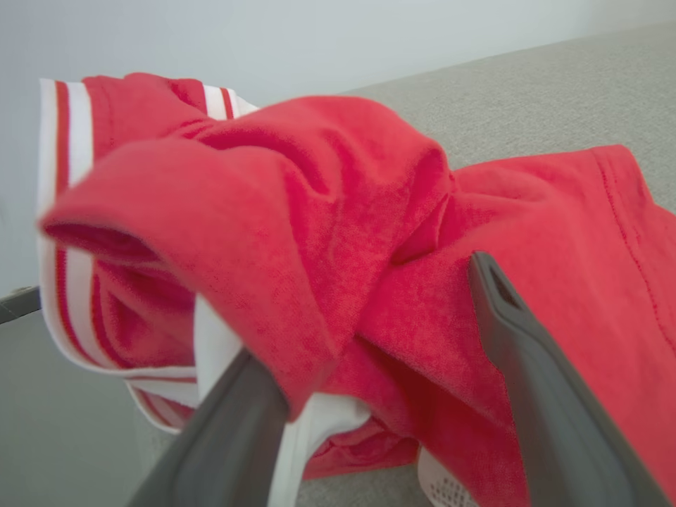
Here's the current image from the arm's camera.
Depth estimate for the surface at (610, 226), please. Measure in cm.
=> About 15 centimetres.
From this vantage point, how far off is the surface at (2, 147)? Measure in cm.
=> Close to 49 centimetres.
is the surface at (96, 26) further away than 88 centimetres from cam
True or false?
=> false
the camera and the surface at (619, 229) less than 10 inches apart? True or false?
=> true
